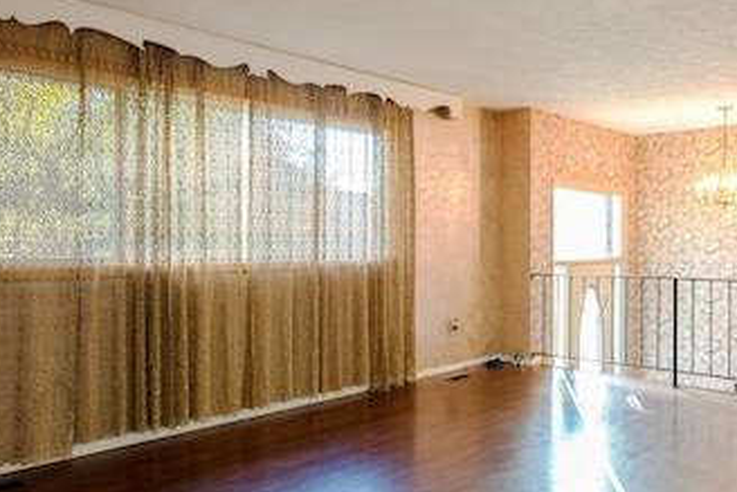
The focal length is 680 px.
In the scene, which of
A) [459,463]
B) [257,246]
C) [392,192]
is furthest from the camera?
[392,192]

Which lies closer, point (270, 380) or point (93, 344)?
point (93, 344)

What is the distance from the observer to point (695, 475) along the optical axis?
3.34 metres

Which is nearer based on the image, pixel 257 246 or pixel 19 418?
pixel 19 418

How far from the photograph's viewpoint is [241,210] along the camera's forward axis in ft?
14.9

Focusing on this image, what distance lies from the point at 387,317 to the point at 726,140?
437cm

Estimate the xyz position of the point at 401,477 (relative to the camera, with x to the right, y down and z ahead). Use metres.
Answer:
(0.17, 1.16, 3.46)

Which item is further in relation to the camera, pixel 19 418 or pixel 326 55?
pixel 326 55

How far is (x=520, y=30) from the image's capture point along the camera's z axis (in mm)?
4012

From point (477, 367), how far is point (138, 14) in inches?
158

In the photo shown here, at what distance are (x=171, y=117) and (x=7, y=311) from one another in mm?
1396

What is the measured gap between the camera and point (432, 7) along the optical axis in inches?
145

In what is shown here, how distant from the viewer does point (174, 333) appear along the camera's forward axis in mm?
4206

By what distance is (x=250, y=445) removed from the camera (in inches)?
161

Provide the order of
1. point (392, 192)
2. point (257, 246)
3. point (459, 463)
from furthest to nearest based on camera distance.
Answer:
point (392, 192) → point (257, 246) → point (459, 463)

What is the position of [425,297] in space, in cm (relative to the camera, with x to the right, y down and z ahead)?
(51, 44, 587)

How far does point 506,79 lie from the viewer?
5.27 m

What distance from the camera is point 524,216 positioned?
6.32m

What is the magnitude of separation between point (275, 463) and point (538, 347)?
343 cm

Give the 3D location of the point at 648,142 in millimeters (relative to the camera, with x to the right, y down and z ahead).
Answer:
(3270, -1209, 7693)

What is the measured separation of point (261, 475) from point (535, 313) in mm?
3559

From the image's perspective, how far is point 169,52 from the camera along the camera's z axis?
422 centimetres

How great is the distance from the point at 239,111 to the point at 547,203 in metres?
3.24
